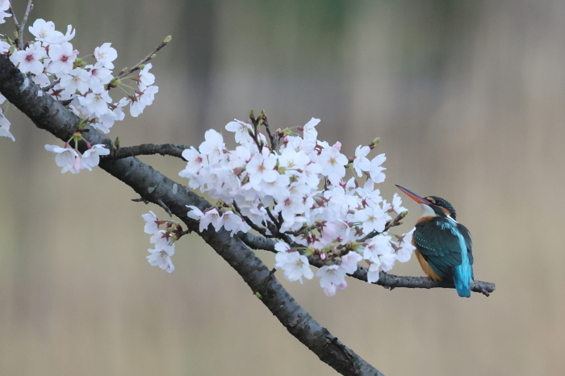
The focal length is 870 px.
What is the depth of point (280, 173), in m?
0.576
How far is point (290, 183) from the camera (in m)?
0.586
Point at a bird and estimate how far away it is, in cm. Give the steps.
Position in the image: (442, 243)
Opposite edges: (402, 186), (466, 297)
Span in the image = √((466 − 402)² + (297 − 186)²) = 128 px
Actual span ≈ 13.8 cm
Distance = focal length × actual span / span in the image = 870 × 13.8 / 128 = 93.8 cm
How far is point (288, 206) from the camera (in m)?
0.583
